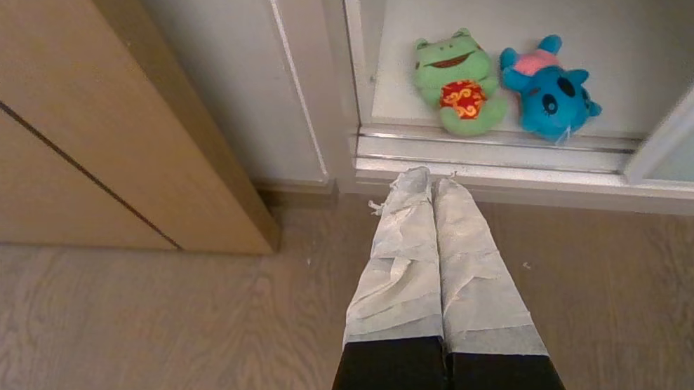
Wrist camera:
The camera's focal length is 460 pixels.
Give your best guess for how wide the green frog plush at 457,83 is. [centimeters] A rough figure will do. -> around 12cm
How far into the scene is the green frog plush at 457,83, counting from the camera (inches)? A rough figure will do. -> around 28in
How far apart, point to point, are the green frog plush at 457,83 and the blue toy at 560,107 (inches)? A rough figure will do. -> around 6in
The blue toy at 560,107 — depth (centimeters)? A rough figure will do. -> around 68cm
